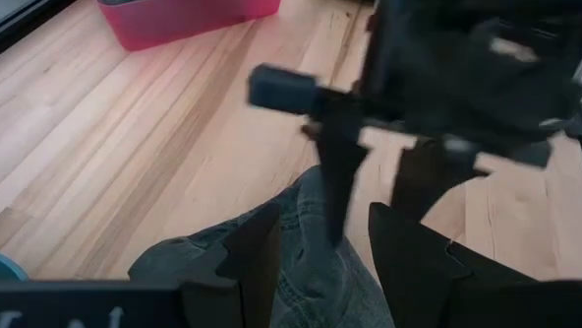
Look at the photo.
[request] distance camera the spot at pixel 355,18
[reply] 50.9cm
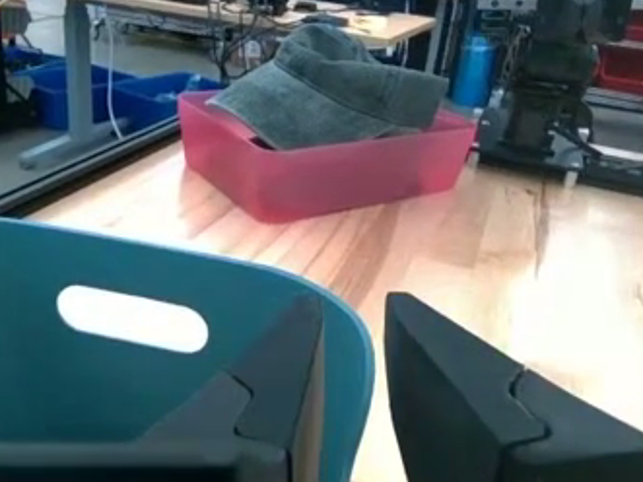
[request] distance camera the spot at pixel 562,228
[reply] 59.4cm
